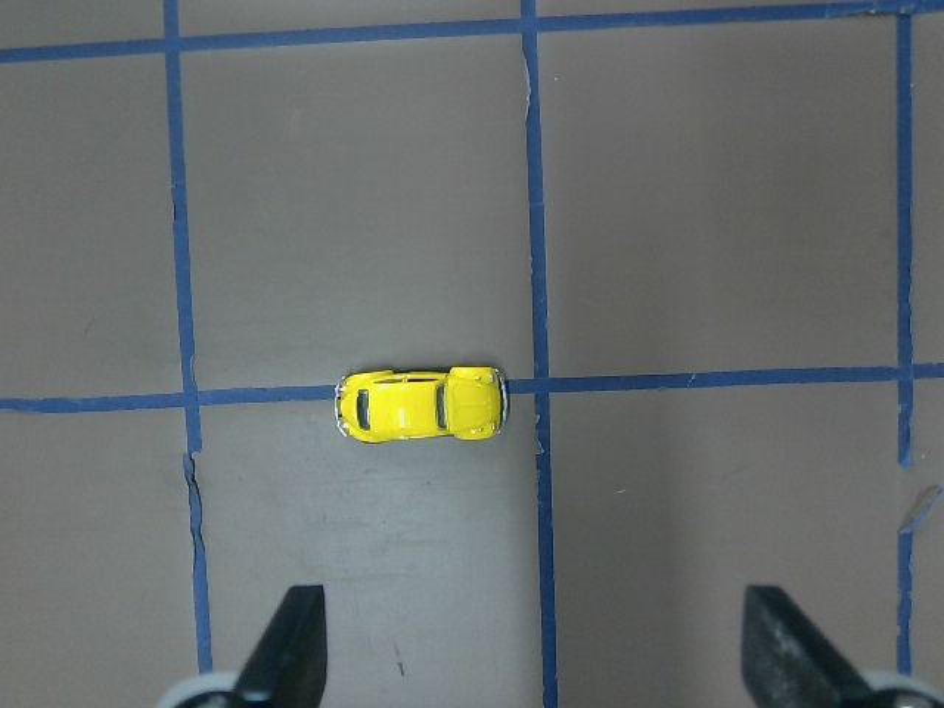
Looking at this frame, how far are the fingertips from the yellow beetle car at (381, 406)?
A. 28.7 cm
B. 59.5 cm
A
